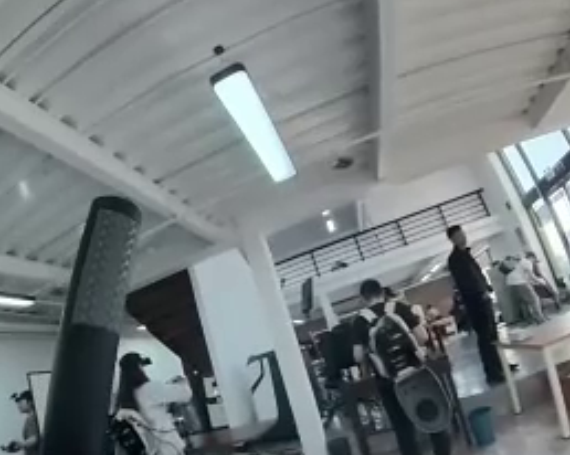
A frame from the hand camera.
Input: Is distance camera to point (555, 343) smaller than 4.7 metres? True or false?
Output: true
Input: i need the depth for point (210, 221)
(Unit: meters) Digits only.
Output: 3.66
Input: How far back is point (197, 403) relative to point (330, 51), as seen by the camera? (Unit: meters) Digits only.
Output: 2.26
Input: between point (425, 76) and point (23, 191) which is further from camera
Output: point (425, 76)
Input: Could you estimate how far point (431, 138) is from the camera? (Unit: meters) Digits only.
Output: 3.50
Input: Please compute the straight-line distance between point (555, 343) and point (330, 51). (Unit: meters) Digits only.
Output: 2.55
